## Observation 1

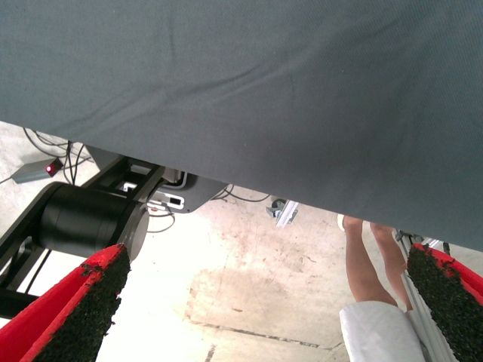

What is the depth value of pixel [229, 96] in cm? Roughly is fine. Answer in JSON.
{"result_cm": 19}
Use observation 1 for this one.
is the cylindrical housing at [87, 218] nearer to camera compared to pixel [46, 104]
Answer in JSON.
{"result": false}
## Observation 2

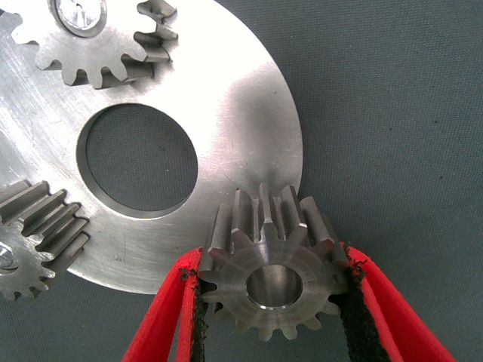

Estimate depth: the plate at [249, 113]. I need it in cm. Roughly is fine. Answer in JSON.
{"result_cm": 11}
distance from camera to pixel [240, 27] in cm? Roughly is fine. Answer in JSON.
{"result_cm": 10}
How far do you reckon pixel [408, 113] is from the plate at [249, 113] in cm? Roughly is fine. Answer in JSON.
{"result_cm": 6}
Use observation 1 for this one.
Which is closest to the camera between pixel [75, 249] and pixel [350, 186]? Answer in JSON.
{"result": "pixel [350, 186]"}
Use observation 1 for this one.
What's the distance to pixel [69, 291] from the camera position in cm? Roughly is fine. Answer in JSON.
{"result_cm": 7}
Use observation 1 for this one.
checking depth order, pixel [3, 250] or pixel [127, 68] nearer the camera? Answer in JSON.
{"result": "pixel [127, 68]"}
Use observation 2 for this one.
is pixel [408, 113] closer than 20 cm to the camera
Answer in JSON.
{"result": true}
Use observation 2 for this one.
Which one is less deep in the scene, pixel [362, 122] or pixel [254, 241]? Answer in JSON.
{"result": "pixel [254, 241]"}
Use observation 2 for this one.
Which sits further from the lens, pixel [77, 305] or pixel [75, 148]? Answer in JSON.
{"result": "pixel [77, 305]"}
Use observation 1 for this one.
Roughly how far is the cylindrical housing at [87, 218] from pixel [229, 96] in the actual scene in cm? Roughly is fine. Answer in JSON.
{"result_cm": 38}
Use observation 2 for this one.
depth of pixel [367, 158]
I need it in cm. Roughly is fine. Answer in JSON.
{"result_cm": 12}
